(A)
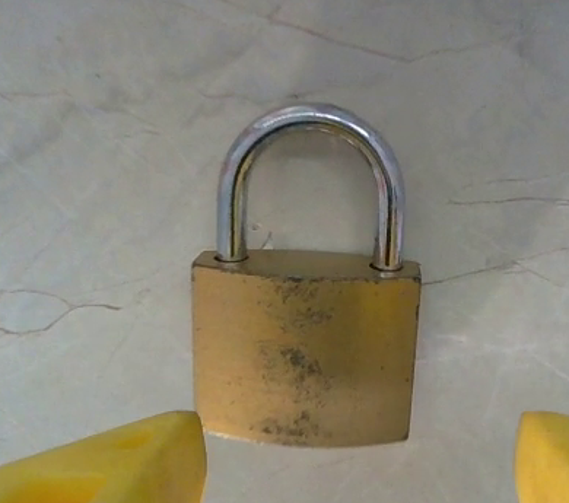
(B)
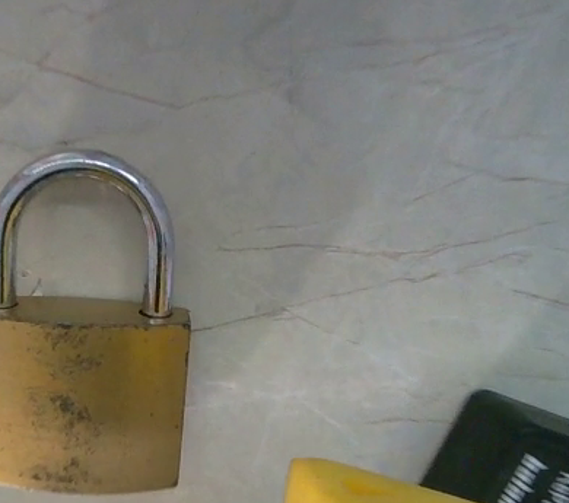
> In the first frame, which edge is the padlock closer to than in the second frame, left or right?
Right
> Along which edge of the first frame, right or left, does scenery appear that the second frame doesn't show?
Left
